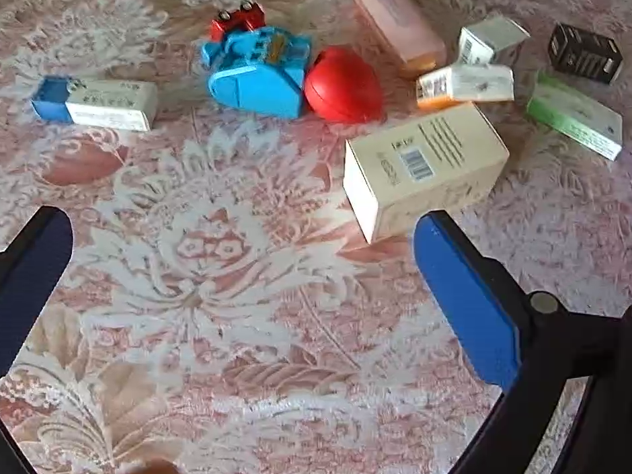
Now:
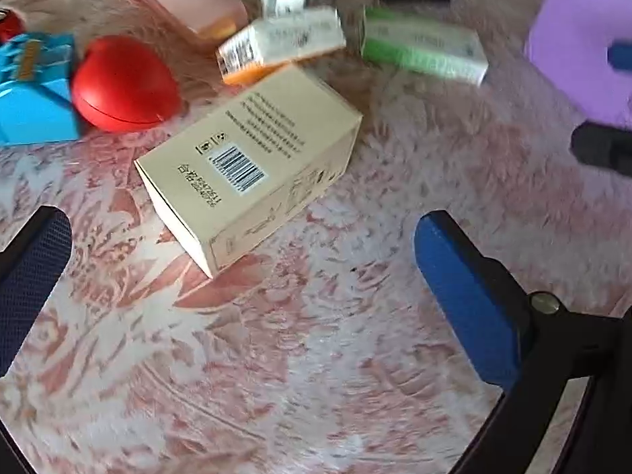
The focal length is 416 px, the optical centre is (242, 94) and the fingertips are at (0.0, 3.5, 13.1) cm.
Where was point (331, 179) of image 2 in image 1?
[476, 197]
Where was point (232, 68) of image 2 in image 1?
[427, 95]
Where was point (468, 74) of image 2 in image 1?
[604, 149]
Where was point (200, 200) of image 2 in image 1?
[386, 179]
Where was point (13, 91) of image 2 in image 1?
[258, 69]
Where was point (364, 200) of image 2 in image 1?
[493, 221]
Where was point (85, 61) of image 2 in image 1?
[318, 61]
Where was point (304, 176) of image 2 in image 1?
[457, 185]
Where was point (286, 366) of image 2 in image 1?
[398, 320]
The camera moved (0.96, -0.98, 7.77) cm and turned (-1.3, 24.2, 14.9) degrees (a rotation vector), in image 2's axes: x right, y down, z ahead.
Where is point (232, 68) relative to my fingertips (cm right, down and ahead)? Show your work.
Same point in image 1: (427, 95)
Lens distortion: too large to triangulate
Depth by eye ≈ 24.9 cm
Right of the camera = (x − centre x) × depth / focal length = (232 − 242) × 24.9 / 416 = -0.6 cm
Down from the camera = (y − centre y) × depth / focal length = (68 − 94) × 24.9 / 416 = -1.6 cm
From the fingertips = (right, down, depth) − fingertips = (-0.6, -1.6, 24.9) − (0.0, 3.5, 13.1) = (-0.6, -5.1, 11.8) cm
Between the fingers? no
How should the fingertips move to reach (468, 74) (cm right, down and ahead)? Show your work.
Same point in image 1: (604, 149)
Lens distortion: too large to triangulate
Depth by eye ≈ 29.2 cm
Right of the camera ≈ 17.8 cm
Down from the camera ≈ -1.6 cm
From the fingertips = (right, down, depth) − fingertips = (17.8, -1.6, 29.2) − (0.0, 3.5, 13.1) = (17.8, -5.1, 16.1) cm
Between the fingers? no
